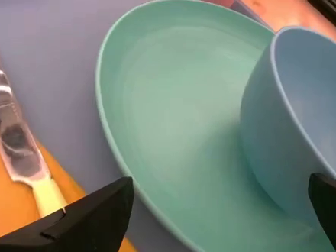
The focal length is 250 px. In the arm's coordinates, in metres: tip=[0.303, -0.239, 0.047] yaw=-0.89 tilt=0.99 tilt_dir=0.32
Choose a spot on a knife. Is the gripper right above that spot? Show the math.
Knife: pixel (7, 130)
Spot straight below the gripper: (175, 210)
Error right in the image ≈ -0.093 m
Error up in the image ≈ 0.028 m
Image right, in the arm's axes = (cos(yaw), sin(yaw)) = (cos(-0.89), sin(-0.89)) = (0.629, -0.777)
Image up, in the arm's axes = (-sin(yaw), cos(yaw)) = (0.777, 0.629)
Move = error right · image right + error up · image up = -0.093 · (0.629, -0.777) + 0.028 · (0.777, 0.629) = (-0.037, 0.090) m
New position = tip + move = (0.303, -0.239) + (-0.037, 0.090) = (0.266, -0.149) m
Distance to move = √((-0.037)² + 0.090²) = 0.097 m
Lined up (within 0.02 m)? 0.097 ≥ 0.02, so no
